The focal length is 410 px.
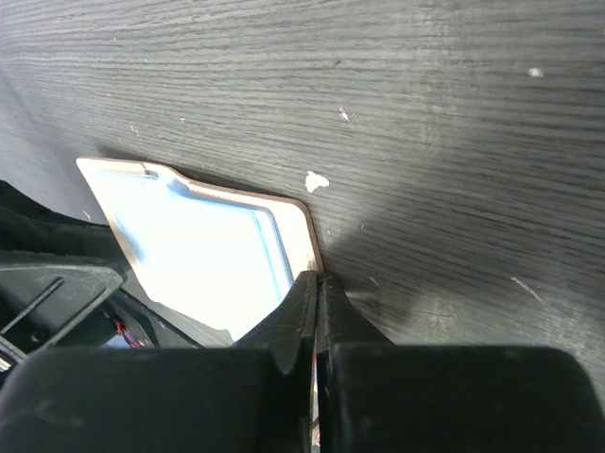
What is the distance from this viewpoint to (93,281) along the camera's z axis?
0.760 ft

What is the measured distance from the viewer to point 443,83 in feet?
0.26

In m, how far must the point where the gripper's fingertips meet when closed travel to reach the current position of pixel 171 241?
0.09

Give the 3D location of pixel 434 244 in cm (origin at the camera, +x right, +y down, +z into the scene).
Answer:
(3.5, 0.5, 10.6)

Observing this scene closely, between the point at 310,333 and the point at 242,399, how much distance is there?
5.8 cm

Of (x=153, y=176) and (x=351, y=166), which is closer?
(x=351, y=166)

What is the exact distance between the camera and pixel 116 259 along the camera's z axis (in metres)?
0.26

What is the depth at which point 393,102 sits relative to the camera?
0.09 meters

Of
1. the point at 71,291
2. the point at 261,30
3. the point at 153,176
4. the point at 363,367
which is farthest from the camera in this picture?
the point at 71,291

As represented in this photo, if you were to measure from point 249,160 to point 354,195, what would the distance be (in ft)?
0.14

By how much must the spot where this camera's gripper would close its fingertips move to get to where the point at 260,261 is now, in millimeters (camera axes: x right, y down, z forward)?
(-21, -6, 12)

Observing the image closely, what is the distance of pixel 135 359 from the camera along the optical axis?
0.112 feet

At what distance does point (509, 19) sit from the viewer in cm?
6.6

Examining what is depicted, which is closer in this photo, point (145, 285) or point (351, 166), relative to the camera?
point (351, 166)

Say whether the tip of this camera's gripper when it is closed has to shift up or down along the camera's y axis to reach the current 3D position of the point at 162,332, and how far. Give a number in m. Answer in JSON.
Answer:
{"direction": "down", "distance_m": 0.080}

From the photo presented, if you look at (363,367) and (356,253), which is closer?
(363,367)

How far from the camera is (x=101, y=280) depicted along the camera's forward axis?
0.23 meters

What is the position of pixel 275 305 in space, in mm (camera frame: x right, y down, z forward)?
(-11, 33, 173)

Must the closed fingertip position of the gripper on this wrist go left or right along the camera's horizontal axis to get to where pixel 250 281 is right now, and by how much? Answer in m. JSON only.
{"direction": "left", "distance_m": 0.027}

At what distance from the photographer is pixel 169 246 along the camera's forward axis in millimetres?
211

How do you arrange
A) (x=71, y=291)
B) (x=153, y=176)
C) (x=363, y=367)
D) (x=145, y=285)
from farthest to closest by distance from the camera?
(x=145, y=285), (x=71, y=291), (x=153, y=176), (x=363, y=367)

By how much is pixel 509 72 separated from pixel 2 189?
0.31 metres

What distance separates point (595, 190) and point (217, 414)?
0.08 metres

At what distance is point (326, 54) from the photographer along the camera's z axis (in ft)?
0.31

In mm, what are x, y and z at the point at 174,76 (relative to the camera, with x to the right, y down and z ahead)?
(-43, -51, 142)

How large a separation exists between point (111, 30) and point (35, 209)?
0.17 metres

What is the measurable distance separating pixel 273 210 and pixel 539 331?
0.09m
